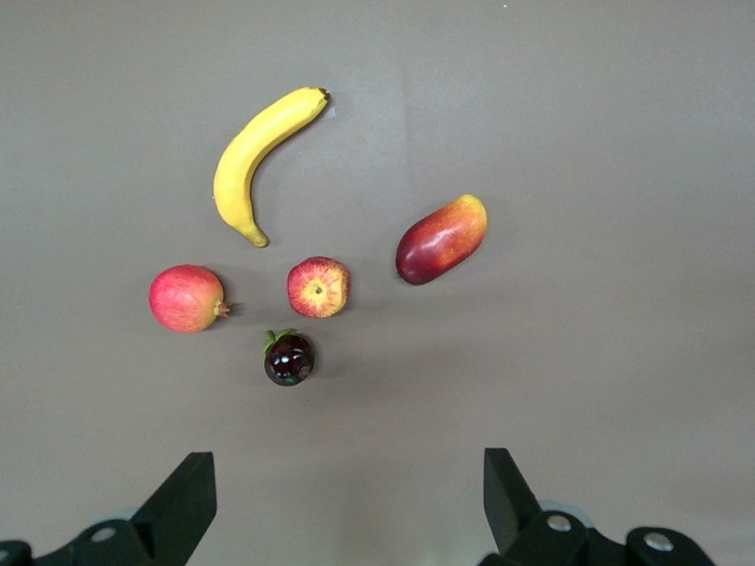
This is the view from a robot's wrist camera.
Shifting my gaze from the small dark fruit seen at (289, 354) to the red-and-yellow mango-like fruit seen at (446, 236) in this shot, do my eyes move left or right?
Right
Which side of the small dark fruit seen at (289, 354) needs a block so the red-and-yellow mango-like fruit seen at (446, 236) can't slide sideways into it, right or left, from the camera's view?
Right
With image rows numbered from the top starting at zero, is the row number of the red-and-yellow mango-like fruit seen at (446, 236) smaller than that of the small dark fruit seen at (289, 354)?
Yes
